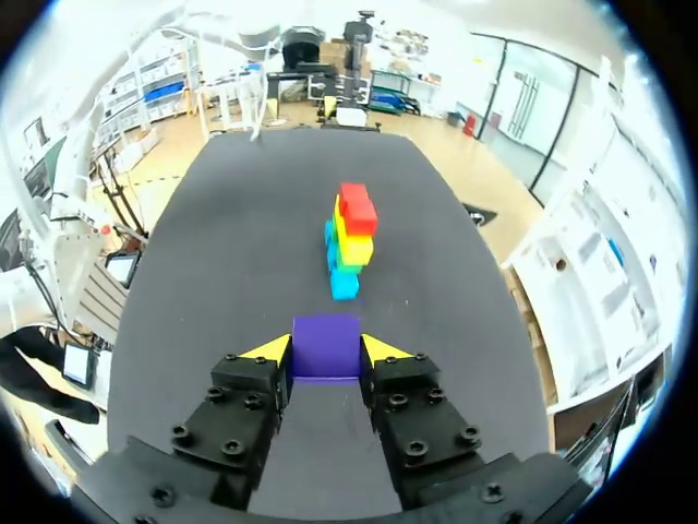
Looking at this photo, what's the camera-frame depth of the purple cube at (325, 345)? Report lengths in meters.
~0.10 m.
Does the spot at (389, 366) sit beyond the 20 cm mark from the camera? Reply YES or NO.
NO.
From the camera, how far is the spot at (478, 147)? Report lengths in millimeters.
~2885 mm.
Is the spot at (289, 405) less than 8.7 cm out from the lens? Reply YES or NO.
NO.
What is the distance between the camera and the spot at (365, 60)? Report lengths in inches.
~98 in.
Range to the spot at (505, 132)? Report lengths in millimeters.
~2702 mm.
